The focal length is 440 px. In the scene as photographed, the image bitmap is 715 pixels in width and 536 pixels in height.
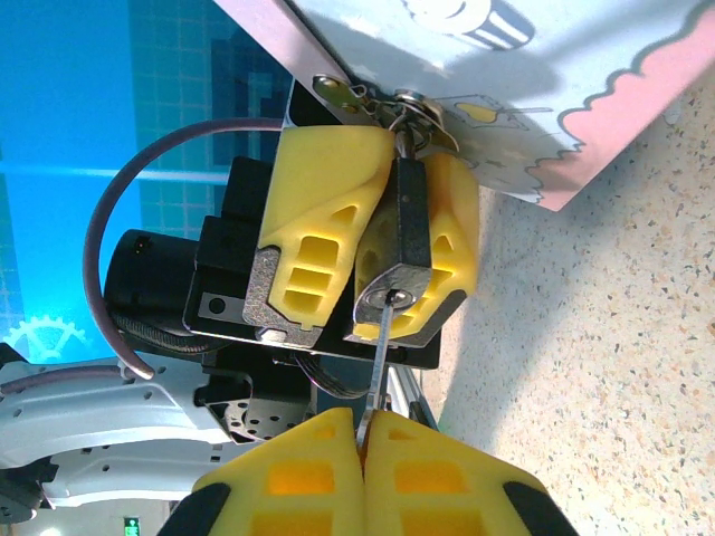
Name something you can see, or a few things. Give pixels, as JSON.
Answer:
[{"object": "key", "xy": [378, 356]}, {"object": "pale blue cartoon tin", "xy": [502, 67]}]

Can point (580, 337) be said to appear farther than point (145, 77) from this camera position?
No

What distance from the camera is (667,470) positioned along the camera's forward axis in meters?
0.15

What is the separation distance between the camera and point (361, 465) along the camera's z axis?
69 millimetres

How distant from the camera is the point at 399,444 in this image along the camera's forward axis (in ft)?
0.24

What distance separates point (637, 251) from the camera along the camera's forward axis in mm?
175

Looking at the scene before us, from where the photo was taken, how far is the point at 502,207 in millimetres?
310

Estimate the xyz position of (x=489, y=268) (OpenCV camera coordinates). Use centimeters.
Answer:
(9.8, -0.3, 32.8)

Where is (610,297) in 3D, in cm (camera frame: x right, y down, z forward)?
(11.0, 1.1, 19.0)

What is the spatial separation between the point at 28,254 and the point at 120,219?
0.15 m

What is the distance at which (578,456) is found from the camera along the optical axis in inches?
8.17

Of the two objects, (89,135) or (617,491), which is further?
(89,135)

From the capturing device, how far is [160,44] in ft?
2.00

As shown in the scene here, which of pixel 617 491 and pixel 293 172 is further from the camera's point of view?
pixel 617 491

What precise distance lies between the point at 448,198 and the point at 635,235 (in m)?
0.11

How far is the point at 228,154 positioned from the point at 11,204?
33.1cm

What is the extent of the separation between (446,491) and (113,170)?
28.16 inches

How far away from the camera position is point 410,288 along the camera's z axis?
0.10m
